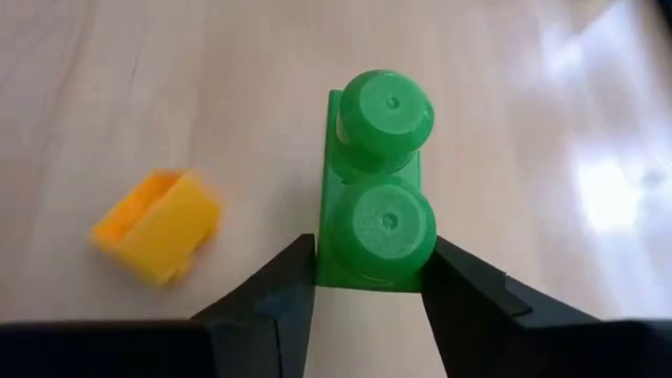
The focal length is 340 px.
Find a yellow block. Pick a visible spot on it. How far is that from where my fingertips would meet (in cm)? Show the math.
Where the fingertips would meet: pixel (364, 246), depth ≈ 10.9 cm
Yellow block: pixel (158, 225), depth ≈ 10.4 cm
Forward = object depth − fingertip depth = 10.4 − 10.9 = -0.5 cm
Right of the fingertips ≈ -6.3 cm
Down from the fingertips ≈ -0.7 cm
Distance = √(forward² + right² + down²) = √((-0.5)² + (-6.3)² + (-0.7)²) = 6.4 cm
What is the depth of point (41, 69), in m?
0.14
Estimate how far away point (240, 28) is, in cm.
17.9
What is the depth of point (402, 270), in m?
0.08
